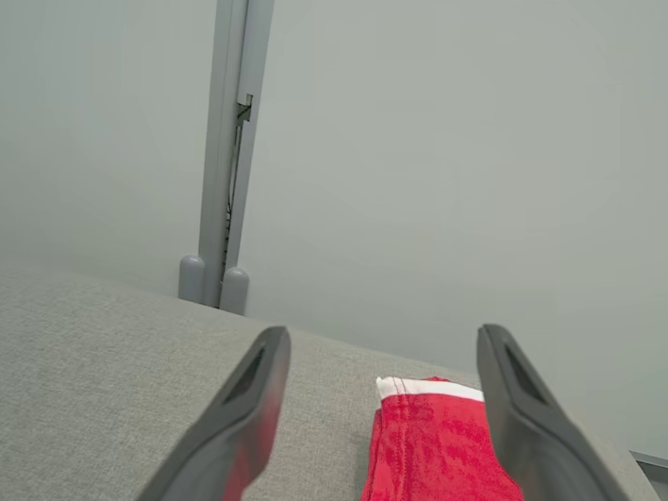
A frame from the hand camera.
What's the length of the vector from the surface at <268, 193> to the surface at <42, 135>?
Answer: approx. 0.346 m
Say whether the surface at <268, 193> is located less than 1 m from the camera that shot this.
Answer: yes
How far away does the surface at <42, 135> sit from the point where this was shot?
Answer: approx. 0.758 m
please estimate depth for the surface at <520, 95>
Answer: approx. 0.675 m
between the surface at <145, 459> and the surface at <176, 200> which is further from camera
Answer: the surface at <176, 200>
What distance is the surface at <27, 0> from the camera at?
Answer: approx. 0.699 m
